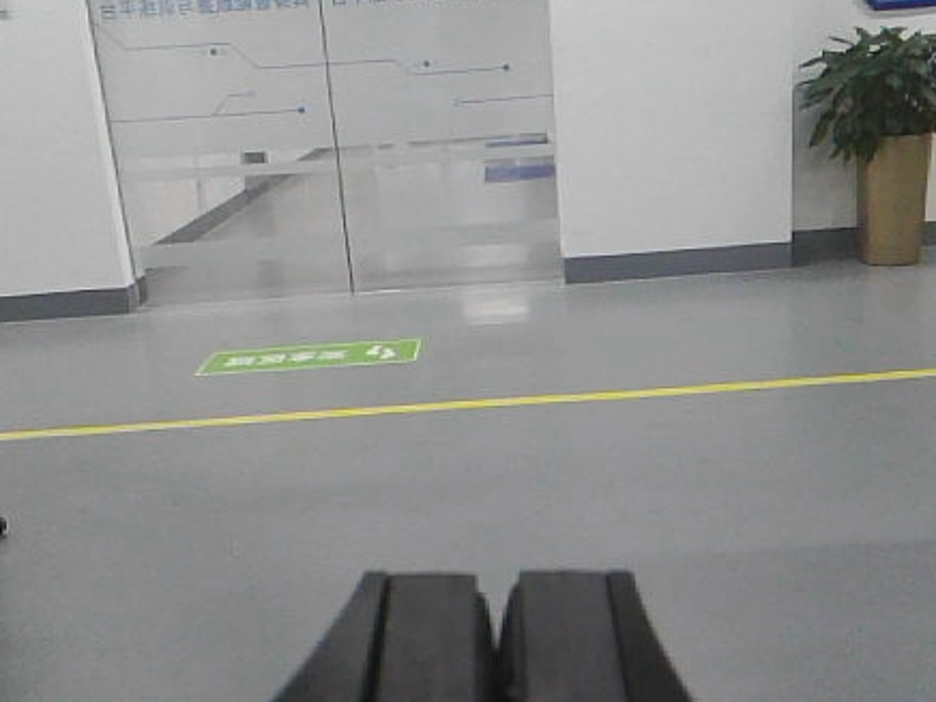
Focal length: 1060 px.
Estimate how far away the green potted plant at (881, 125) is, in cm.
413.2
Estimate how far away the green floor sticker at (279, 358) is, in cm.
354.5
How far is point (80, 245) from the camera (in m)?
4.165
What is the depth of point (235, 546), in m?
2.223
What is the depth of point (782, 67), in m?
4.191
